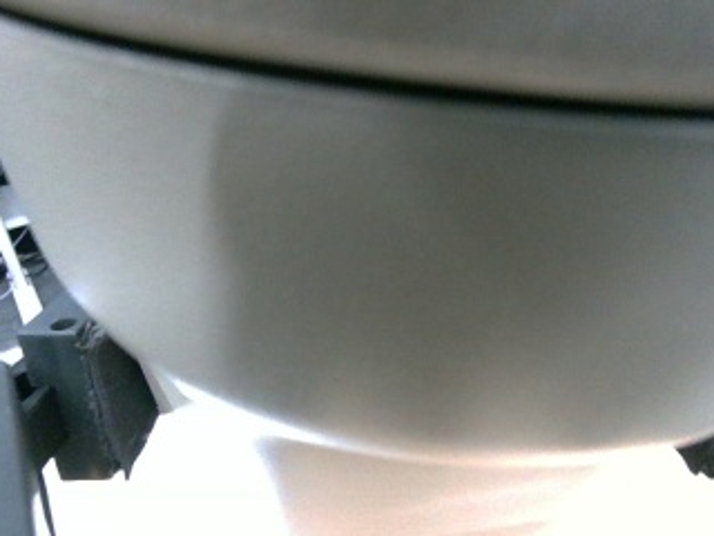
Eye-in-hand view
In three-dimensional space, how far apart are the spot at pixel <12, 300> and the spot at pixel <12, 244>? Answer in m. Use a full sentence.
The direct distance between the spot at pixel <12, 300> and the spot at pixel <12, 244> works out to 0.207 meters.
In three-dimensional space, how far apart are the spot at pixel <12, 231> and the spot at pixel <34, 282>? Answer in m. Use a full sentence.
The direct distance between the spot at pixel <12, 231> and the spot at pixel <34, 282> works out to 0.196 meters.
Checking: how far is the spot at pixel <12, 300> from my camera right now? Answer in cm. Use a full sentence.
In camera coordinates, the spot at pixel <12, 300> has a depth of 170.8 centimeters.
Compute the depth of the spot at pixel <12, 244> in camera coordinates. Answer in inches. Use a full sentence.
The spot at pixel <12, 244> has a depth from the camera of 68.8 inches.
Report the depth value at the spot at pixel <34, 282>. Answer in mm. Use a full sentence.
The camera is separated from the spot at pixel <34, 282> by 1737 millimeters.
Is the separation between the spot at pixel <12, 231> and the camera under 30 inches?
Nope
